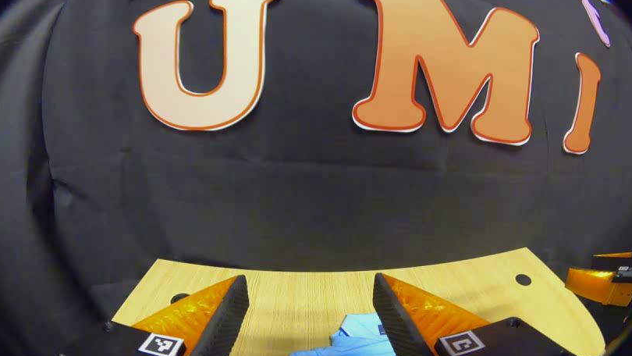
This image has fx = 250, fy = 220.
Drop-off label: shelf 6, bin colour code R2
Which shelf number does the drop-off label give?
Shelf 6
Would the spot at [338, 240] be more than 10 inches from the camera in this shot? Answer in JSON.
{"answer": true}
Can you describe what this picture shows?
A two-fingered gripper with black and orange fingers reaches over a light wooden table with some light blue fabric on it, in front of a dark cloth decorated with large letters.
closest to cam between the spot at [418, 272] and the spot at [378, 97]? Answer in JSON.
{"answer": "spot at [378, 97]"}
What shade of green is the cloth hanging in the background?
It's not green; it's black.
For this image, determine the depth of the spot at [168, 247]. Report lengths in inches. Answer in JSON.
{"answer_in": 21.1}
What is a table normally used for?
Holding things or working on
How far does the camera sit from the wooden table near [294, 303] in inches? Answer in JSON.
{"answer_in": 19.2}
